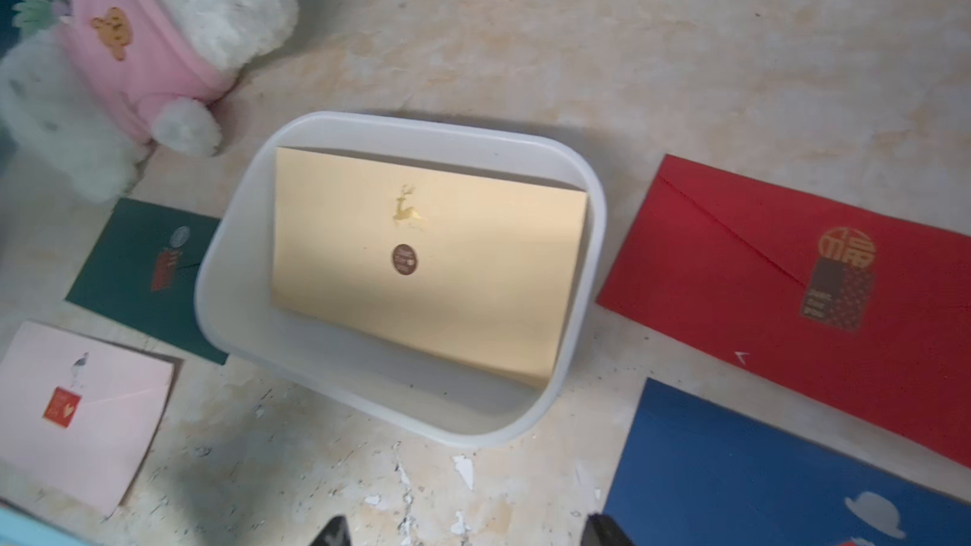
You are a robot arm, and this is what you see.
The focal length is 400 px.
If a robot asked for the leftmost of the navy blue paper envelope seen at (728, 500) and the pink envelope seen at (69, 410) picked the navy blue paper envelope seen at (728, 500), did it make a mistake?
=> yes
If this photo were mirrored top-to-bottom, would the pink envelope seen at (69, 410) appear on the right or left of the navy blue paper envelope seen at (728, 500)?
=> left
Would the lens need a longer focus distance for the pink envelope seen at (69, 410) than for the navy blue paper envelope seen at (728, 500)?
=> yes
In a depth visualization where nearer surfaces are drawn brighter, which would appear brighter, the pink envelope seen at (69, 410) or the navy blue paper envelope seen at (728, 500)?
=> the navy blue paper envelope
